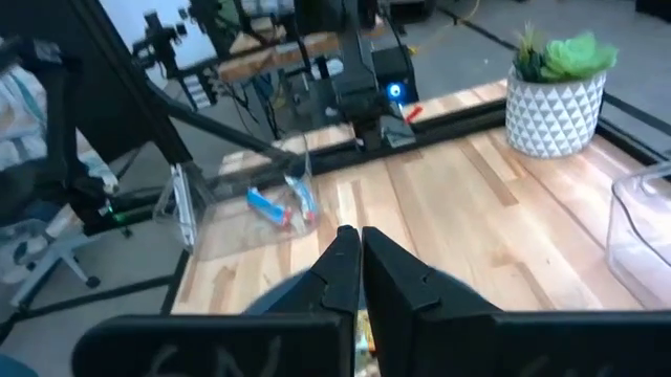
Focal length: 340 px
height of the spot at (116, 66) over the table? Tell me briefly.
Relative to the table, the height of the spot at (116, 66) is 296 mm.

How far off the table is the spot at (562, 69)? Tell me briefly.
Measured up from the table, the spot at (562, 69) is at 140 mm.

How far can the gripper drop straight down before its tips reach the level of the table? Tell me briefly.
The fingertips are 301 mm off the table.

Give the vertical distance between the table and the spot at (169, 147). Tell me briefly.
Relative to the table, the height of the spot at (169, 147) is 142 mm.

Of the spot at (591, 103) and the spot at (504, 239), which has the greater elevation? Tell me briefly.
The one that's higher is the spot at (591, 103).

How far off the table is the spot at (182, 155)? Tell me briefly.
The spot at (182, 155) is 118 mm above the table.

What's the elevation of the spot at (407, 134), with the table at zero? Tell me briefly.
The spot at (407, 134) is 24 mm above the table.

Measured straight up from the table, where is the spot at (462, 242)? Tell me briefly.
Relative to the table, the height of the spot at (462, 242) is 0 mm.

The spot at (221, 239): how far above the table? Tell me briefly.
Measured up from the table, the spot at (221, 239) is at 19 mm.

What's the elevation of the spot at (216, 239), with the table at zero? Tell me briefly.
The spot at (216, 239) is 18 mm above the table.

